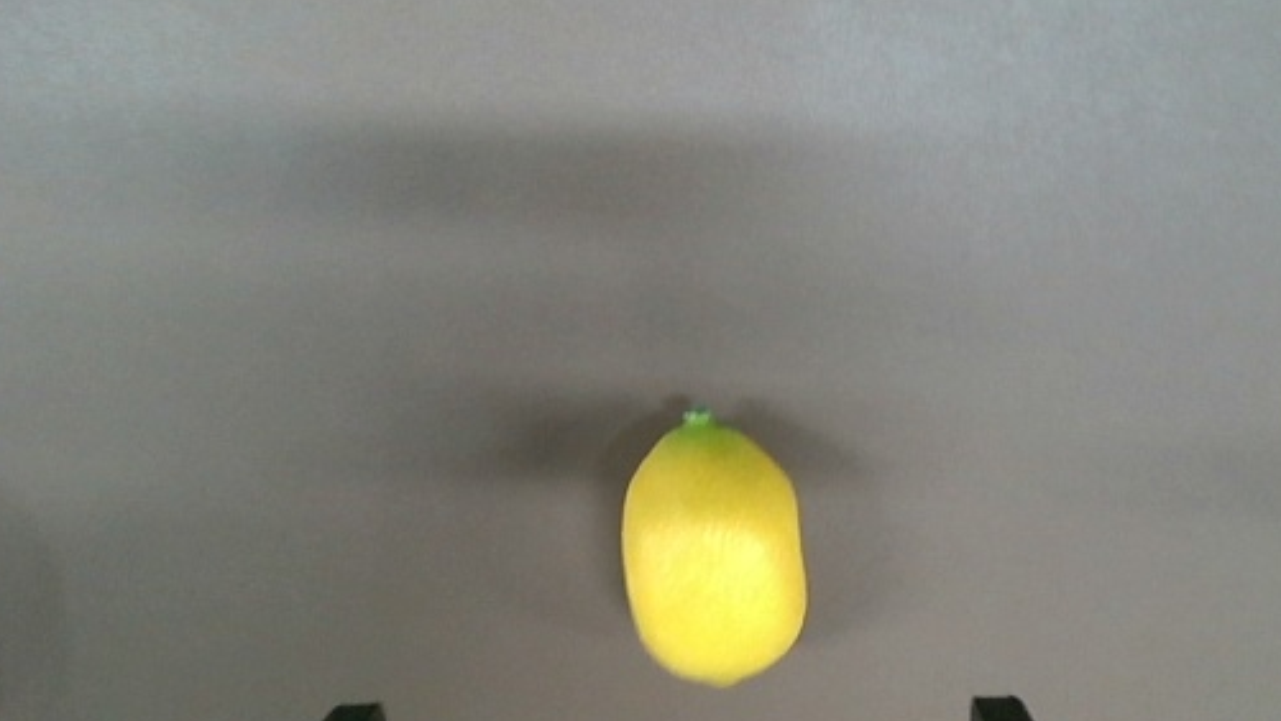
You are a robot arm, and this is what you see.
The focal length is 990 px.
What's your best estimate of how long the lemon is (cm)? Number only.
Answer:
8.8
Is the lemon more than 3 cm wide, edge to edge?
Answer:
yes
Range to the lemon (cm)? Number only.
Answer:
30.0
